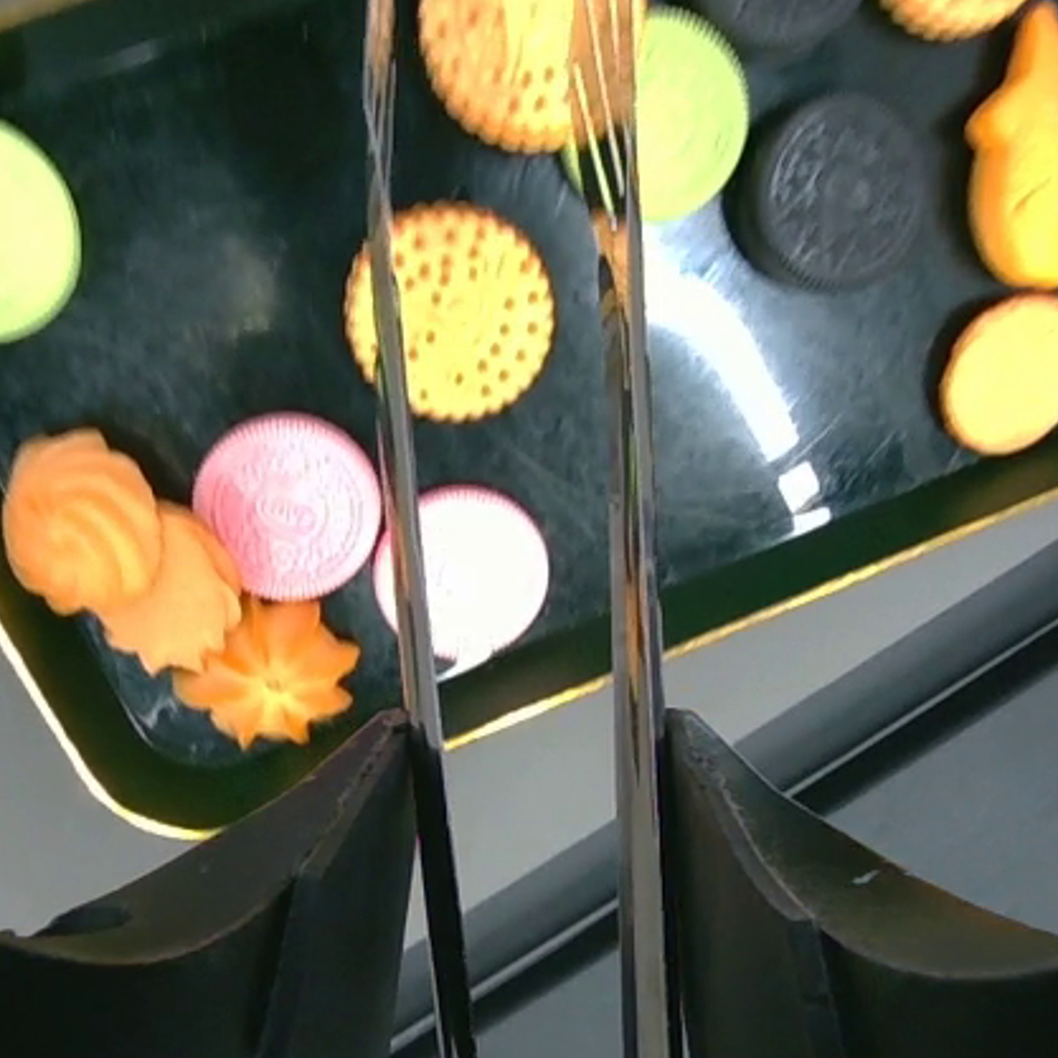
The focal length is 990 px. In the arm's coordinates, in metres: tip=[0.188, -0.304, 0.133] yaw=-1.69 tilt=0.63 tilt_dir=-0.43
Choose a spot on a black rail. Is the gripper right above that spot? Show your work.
Black rail: pixel (1026, 633)
Spot straight below the gripper: (446, 567)
Error right in the picture ≈ 0.194 m
Error up in the picture ≈ -0.039 m
Picture right, in the arm's axes = (cos(yaw), sin(yaw)) = (cos(-1.69), sin(-1.69)) = (-0.119, -0.993)
Picture up, in the arm's axes = (-sin(yaw), cos(yaw)) = (0.993, -0.119)
Move = error right · picture right + error up · picture up = 0.194 · (-0.119, -0.993) + (-0.039) · (0.993, -0.119) = (-0.062, -0.188) m
New position = tip + move = (0.188, -0.304) + (-0.062, -0.188) = (0.126, -0.492) m
Distance to move = √((-0.062)² + (-0.188)²) = 0.198 m
Lined up (within 0.02 m)? 0.198 ≥ 0.02, so no
